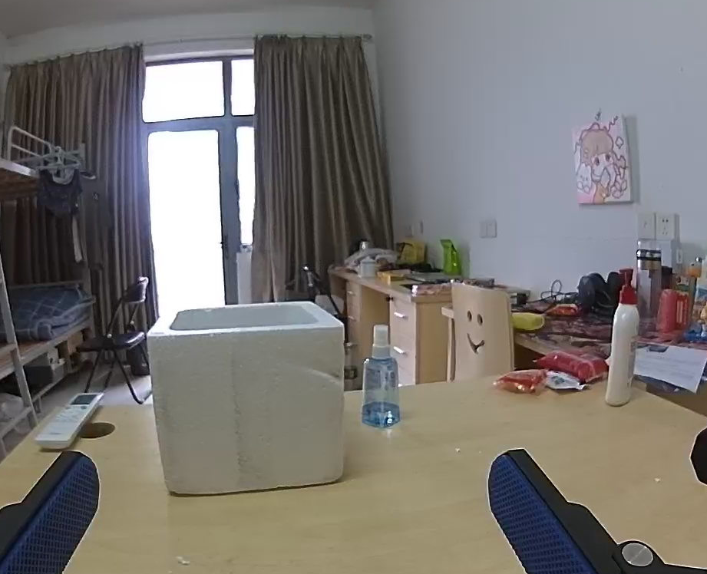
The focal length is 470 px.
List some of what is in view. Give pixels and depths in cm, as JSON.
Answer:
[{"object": "white pump bottle", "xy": [622, 346], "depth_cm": 60.5}, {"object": "remote", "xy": [69, 419], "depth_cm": 52.3}, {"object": "white foam box", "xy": [249, 396], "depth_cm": 40.6}, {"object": "small blue spray bottle", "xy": [381, 381], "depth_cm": 59.0}]

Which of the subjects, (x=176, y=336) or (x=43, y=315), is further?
(x=43, y=315)

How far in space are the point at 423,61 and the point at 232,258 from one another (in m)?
2.196

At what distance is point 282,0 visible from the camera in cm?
353.2

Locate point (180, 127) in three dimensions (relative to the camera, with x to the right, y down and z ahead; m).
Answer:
(-1.432, -1.388, 3.683)

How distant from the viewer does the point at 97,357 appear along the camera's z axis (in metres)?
2.994

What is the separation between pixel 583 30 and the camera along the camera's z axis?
1431 mm

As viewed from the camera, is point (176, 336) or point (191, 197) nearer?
point (176, 336)

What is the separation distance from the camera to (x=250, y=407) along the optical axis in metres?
0.407

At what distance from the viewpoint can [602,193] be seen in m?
1.507

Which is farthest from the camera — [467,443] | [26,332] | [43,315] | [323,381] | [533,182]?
[43,315]

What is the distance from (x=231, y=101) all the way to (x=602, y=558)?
418.7cm

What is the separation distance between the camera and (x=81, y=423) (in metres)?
0.521

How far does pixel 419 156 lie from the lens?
322.1 centimetres

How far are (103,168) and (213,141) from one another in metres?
0.964

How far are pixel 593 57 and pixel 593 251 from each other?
2.346 ft

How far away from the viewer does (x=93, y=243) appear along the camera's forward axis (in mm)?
3299

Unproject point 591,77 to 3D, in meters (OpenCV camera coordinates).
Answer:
(0.894, -0.771, 1.461)
